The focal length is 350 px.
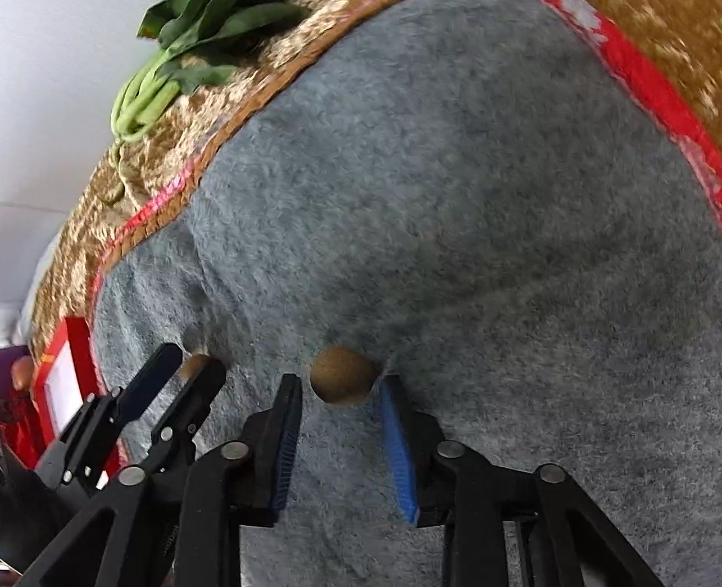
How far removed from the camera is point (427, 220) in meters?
0.117

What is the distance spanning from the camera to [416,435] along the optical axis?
0.089 metres

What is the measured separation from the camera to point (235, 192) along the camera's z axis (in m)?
0.146

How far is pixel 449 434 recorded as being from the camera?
113 mm

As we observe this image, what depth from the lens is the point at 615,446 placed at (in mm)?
80

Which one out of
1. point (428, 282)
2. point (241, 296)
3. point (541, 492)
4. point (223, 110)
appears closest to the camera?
point (541, 492)

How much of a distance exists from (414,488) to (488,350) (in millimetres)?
57

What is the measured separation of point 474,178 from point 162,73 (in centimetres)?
19.2

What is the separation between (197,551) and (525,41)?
164 millimetres

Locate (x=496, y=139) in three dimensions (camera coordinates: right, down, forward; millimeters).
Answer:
(46, -51, 101)

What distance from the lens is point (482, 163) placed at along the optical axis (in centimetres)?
10.5

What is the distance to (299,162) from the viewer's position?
135mm

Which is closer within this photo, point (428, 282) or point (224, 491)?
point (224, 491)

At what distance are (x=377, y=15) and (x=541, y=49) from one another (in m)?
0.066

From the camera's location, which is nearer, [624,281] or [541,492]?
[541,492]

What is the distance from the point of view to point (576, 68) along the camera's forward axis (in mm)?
81

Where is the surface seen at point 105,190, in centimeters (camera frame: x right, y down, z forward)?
(-24.9, -10.3, 26.1)

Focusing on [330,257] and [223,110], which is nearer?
[330,257]

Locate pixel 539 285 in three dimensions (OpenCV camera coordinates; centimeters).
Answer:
(5.8, -0.3, 10.2)

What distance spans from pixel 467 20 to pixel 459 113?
0.039 meters

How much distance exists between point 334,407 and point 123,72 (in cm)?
29.7

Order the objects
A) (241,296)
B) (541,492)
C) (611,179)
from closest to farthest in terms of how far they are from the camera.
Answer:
(541,492), (611,179), (241,296)

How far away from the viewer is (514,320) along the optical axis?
10.7 centimetres
